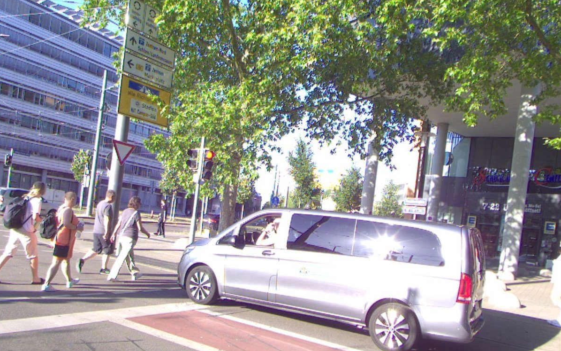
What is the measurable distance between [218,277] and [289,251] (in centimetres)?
142

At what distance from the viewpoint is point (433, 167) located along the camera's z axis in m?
36.0

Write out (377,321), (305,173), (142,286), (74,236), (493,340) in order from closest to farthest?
1. (377,321)
2. (74,236)
3. (493,340)
4. (142,286)
5. (305,173)

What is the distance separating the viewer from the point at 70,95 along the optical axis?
66062mm

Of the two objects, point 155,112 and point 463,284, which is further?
point 155,112

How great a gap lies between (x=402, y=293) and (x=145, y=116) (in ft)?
37.0

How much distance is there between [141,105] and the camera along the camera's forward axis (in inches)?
592

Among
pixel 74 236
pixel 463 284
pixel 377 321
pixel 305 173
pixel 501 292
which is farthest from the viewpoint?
pixel 305 173

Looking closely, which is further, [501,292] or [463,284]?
[501,292]

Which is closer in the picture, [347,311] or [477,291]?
[477,291]

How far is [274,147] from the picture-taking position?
16244mm

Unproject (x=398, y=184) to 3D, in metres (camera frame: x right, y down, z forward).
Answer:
(13.50, 1.14, 54.26)

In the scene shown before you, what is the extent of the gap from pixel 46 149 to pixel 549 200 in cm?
5937

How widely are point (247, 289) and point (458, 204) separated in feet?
115

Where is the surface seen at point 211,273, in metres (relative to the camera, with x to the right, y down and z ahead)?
(-1.22, 1.65, 7.95)

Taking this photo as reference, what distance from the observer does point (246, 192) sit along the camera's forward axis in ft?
165

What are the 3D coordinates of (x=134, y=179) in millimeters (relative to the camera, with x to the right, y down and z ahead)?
(-24470, 642, 77044)

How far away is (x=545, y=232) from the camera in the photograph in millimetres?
31393

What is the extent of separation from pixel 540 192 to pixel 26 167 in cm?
6005

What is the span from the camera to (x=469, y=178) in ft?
128

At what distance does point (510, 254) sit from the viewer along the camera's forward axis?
910 inches

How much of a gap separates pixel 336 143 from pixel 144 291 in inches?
431

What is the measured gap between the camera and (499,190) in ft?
124
